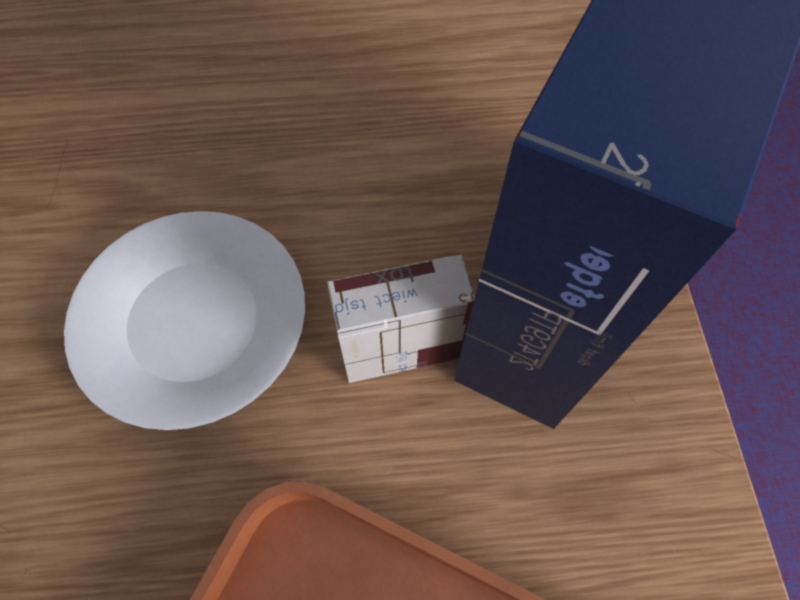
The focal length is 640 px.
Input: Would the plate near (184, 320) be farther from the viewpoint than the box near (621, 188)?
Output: yes
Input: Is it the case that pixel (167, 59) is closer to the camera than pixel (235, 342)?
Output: no
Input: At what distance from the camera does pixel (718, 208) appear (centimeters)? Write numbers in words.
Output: seventeen centimetres
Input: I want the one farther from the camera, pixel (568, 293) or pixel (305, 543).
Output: pixel (305, 543)
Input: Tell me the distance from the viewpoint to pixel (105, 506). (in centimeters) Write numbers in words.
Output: thirty-five centimetres
